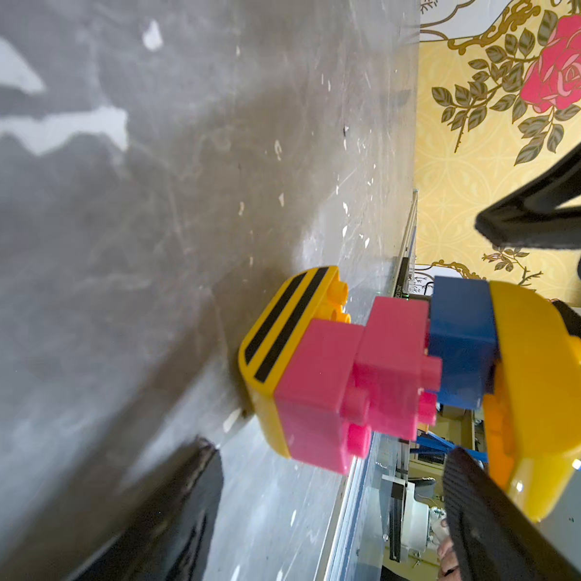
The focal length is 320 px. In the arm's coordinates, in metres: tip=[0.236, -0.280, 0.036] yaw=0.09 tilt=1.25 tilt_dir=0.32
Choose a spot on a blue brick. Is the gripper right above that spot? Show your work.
Blue brick: at (462, 342)
Where the gripper would land: (324, 464)
Offset right in the picture ≈ 0.022 m
Offset up in the picture ≈ 0.032 m
Picture right, in the arm's axes = (cos(yaw), sin(yaw)) = (cos(0.09), sin(0.09)) = (0.996, 0.090)
Picture up, in the arm's axes = (-sin(yaw), cos(yaw)) = (-0.090, 0.996)
Move = offset right × picture right + offset up × picture up = 0.022 × (0.996, 0.090) + 0.032 × (-0.090, 0.996) = (0.019, 0.034) m
New position = tip + move = (0.236, -0.280) + (0.019, 0.034) = (0.255, -0.246) m
Distance to move = √(0.019² + 0.034²) = 0.039 m
Lined up (within 0.02 m)? 0.039 ≥ 0.02, so no
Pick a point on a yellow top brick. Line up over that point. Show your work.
Yellow top brick: at (538, 377)
Where the gripper would land: (324, 464)
Offset right in the picture ≈ 0.010 m
Offset up in the picture ≈ 0.031 m
Picture right, in the arm's axes = (cos(yaw), sin(yaw)) = (cos(0.09), sin(0.09)) = (0.996, 0.090)
Picture up, in the arm's axes = (-sin(yaw), cos(yaw)) = (-0.090, 0.996)
Move = offset right × picture right + offset up × picture up = 0.010 × (0.996, 0.090) + 0.031 × (-0.090, 0.996) = (0.007, 0.032) m
New position = tip + move = (0.236, -0.280) + (0.007, 0.032) = (0.243, -0.248) m
Distance to move = √(0.007² + 0.032²) = 0.033 m
Already lined up (within 0.02 m)? 0.033 ≥ 0.02, so no
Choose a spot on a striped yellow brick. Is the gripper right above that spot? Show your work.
Striped yellow brick: at (275, 323)
Where the gripper would land: (324, 464)
Offset right in the picture ≈ 0.017 m (as if seen from straight overhead; perspective puts the point's pixel left of the landing spot)
Offset up in the picture ≈ 0.033 m
Picture right, in the arm's axes = (cos(yaw), sin(yaw)) = (cos(0.09), sin(0.09)) = (0.996, 0.090)
Picture up, in the arm's axes = (-sin(yaw), cos(yaw)) = (-0.090, 0.996)
Move = offset right × picture right + offset up × picture up = 0.017 × (0.996, 0.090) + 0.033 × (-0.090, 0.996) = (0.014, 0.034) m
New position = tip + move = (0.236, -0.280) + (0.014, 0.034) = (0.250, -0.246) m
Distance to move = √(0.014² + 0.034²) = 0.037 m
Lined up (within 0.02 m)? 0.037 ≥ 0.02, so no
